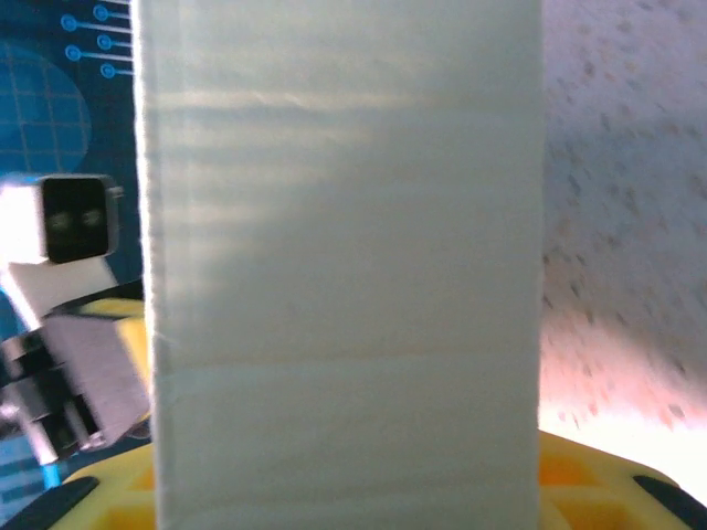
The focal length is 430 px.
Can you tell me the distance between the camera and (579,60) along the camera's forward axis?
0.109 meters

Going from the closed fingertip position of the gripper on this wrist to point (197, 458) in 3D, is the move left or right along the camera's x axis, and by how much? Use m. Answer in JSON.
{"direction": "left", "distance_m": 0.022}

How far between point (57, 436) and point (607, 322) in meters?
0.221

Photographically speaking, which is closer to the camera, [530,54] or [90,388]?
[530,54]

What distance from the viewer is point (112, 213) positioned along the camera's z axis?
0.234m

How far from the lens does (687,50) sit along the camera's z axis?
0.089 m

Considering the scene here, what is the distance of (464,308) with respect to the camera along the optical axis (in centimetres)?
5.8

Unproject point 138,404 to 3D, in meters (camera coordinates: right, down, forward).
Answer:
(-0.086, 0.054, 0.171)

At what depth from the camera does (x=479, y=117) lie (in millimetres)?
57

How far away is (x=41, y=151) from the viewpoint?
0.587 metres

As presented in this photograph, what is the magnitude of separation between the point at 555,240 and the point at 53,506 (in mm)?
122

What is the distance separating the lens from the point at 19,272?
204 mm

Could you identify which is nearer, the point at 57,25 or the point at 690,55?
the point at 690,55

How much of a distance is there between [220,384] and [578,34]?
0.385 ft

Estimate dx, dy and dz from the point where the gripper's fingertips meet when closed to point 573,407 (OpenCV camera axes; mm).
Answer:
(60, 5, 28)

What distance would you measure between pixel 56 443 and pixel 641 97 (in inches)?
9.74

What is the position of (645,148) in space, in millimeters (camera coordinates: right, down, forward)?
(66, -28, 98)

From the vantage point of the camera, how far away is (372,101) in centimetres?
5.6

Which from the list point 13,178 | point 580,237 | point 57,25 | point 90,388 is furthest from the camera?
point 57,25

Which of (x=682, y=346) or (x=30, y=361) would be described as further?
(x=30, y=361)

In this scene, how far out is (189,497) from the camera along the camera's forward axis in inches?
2.16

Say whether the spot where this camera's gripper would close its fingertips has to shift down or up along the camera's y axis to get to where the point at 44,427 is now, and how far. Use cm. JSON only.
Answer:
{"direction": "down", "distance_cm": 3.5}

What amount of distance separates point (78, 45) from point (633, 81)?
70.7cm

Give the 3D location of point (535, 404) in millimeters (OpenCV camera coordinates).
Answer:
(25, 19, 59)

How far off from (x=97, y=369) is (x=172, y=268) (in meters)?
0.149

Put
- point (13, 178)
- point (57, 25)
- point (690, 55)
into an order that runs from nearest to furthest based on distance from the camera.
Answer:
point (690, 55), point (13, 178), point (57, 25)

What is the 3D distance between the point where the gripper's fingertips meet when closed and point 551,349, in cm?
6.6
